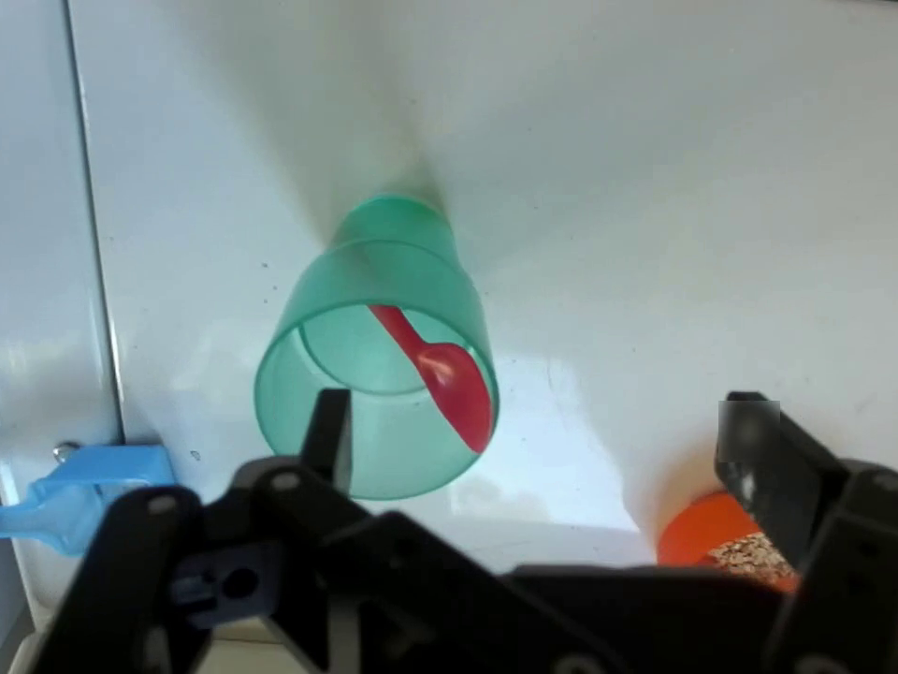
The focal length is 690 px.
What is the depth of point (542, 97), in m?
0.325
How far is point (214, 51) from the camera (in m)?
0.318
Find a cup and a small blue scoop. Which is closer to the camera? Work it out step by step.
Cup: at (387, 263), depth: about 25.2 cm
Small blue scoop: at (55, 518), depth: about 43.3 cm
Depths: 25.2 < 43.3
Answer: cup
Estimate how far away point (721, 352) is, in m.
0.395
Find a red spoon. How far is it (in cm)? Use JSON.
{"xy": [446, 366], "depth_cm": 25.8}
